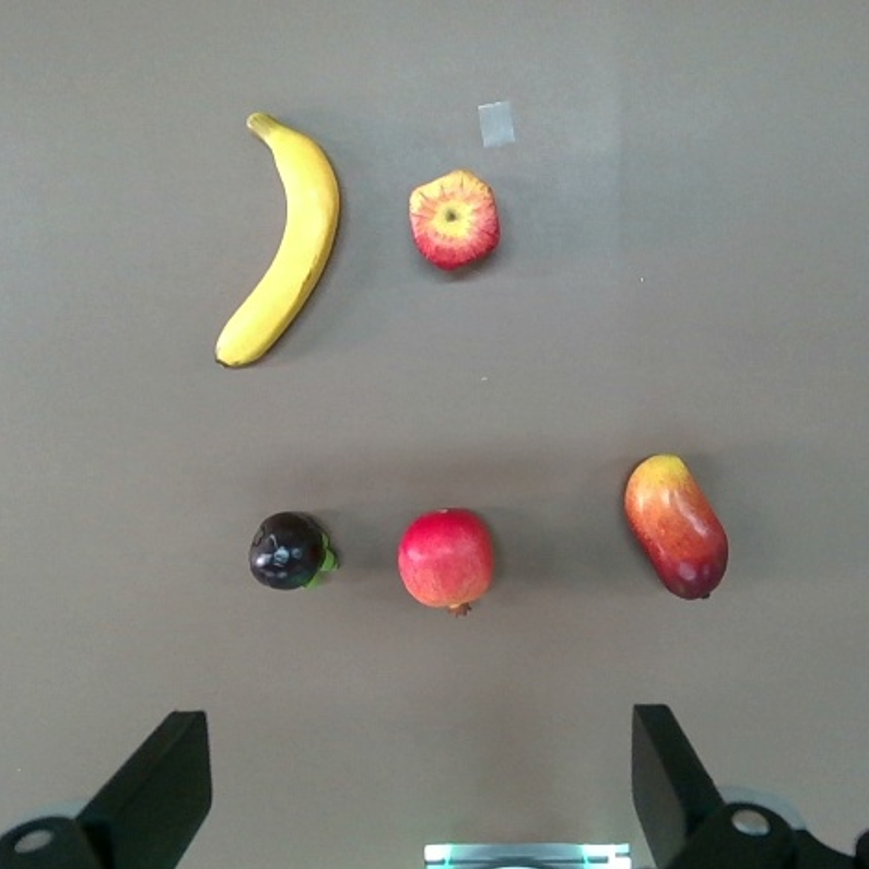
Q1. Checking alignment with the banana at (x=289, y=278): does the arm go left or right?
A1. Going by the photo, left.

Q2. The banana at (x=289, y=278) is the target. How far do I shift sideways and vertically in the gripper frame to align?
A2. Move 12.7 centimetres left and 16.0 centimetres up.

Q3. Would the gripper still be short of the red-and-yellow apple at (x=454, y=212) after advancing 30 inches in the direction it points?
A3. No.

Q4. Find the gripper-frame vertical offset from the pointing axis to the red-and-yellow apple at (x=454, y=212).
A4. The gripper should go 19.9 centimetres up.

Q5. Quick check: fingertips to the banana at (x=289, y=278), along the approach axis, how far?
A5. It's 39.4 centimetres.

